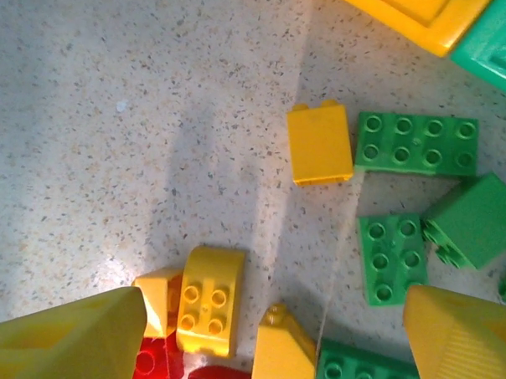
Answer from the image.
To head to the green brick at pixel (479, 219), should the yellow lego at pixel (319, 140) move down or up in the image?
[1] up
[2] down
Answer: [2] down
the move from the green lego at pixel (429, 145) to the yellow lego at pixel (319, 140) in camera left/right, up/down, forward/back?
[1] 60 mm to the left, then 2 mm up, then 4 mm back
[2] 60 mm to the right, then 2 mm up, then 4 mm back
Answer: [1] 60 mm to the left, then 2 mm up, then 4 mm back
With the yellow lego at pixel (319, 140) as the reference, is the green brick at pixel (479, 219) to its left or right in the image?
[1] left
[2] right
Answer: [2] right
fingertips past the green brick at pixel (479, 219) after moving the gripper 100 mm forward?
[1] No
[2] Yes
Answer: [2] Yes
